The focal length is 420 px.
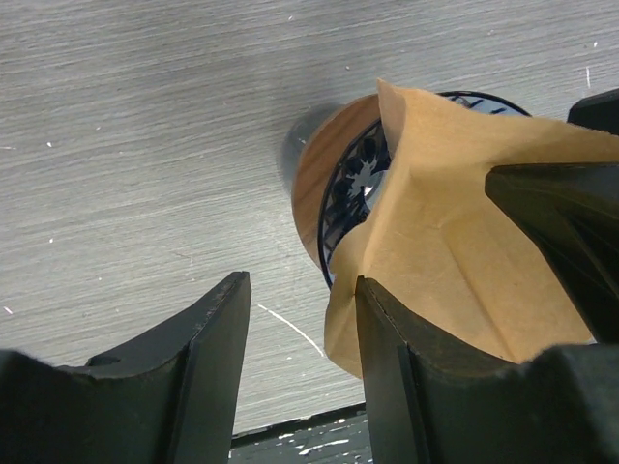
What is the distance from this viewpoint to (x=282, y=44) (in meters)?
0.304

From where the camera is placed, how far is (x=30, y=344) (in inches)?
13.27

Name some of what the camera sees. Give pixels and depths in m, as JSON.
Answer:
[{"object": "coffee filter", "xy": [457, 222], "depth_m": 0.157}, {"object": "worktop", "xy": [90, 116], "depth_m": 0.297}]

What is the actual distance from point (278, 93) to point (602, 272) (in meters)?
0.252

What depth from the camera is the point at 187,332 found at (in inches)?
3.55

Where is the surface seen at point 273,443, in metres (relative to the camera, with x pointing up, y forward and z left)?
(-0.203, 0.399, 0.035)

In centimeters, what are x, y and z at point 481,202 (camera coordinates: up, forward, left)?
(1.1, 15.2, -6.2)

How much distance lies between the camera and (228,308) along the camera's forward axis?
4.32 inches

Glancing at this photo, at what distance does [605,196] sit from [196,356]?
0.318 feet

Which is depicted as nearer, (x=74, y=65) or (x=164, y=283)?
(x=74, y=65)

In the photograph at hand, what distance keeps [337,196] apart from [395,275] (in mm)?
37

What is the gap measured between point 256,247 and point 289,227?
3.2 centimetres

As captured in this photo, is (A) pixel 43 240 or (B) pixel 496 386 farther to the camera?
(A) pixel 43 240

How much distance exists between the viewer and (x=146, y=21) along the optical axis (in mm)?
286

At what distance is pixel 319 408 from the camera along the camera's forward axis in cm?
39.8

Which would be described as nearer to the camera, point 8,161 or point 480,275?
point 480,275

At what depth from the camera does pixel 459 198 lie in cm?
14.9

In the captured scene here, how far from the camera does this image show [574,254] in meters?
0.126
